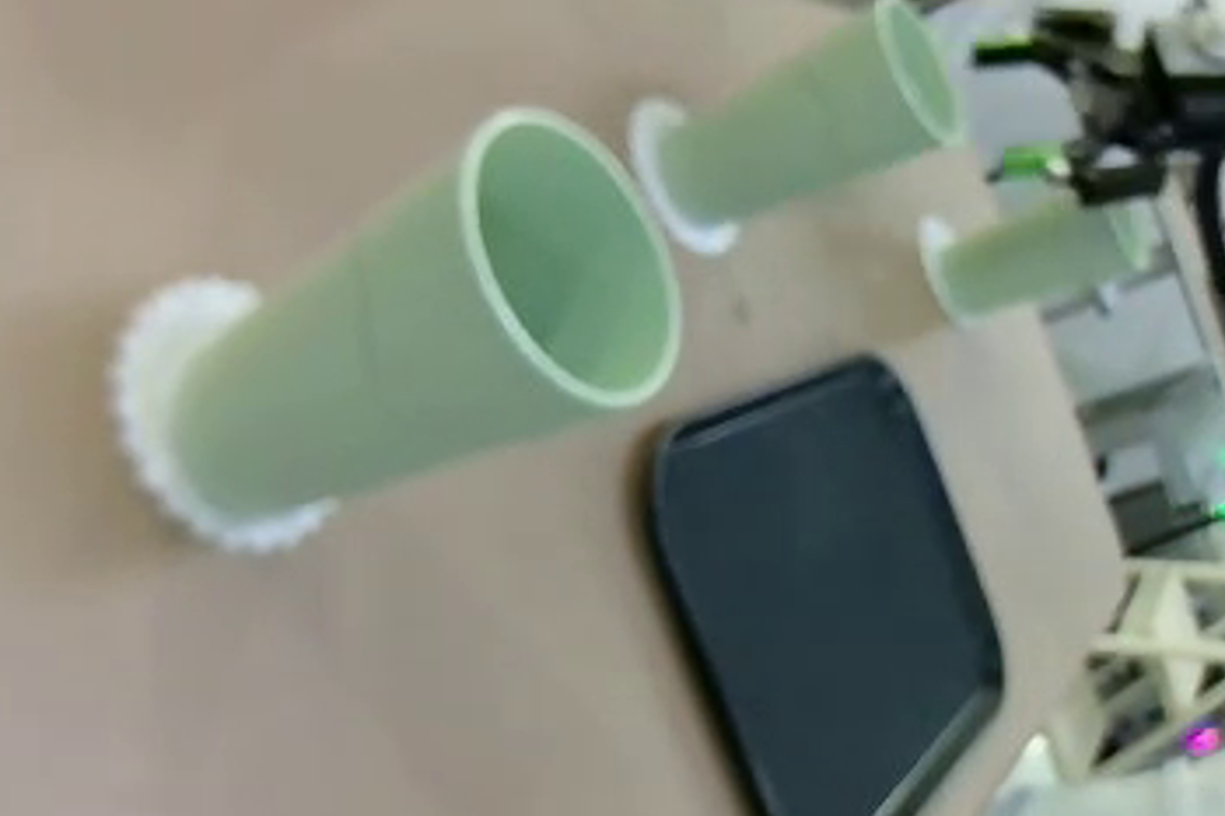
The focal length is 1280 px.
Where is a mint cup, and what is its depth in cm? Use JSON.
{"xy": [411, 316], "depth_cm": 32.3}
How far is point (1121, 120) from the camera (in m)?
0.737
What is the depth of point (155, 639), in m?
0.367
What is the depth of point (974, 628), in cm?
88.2
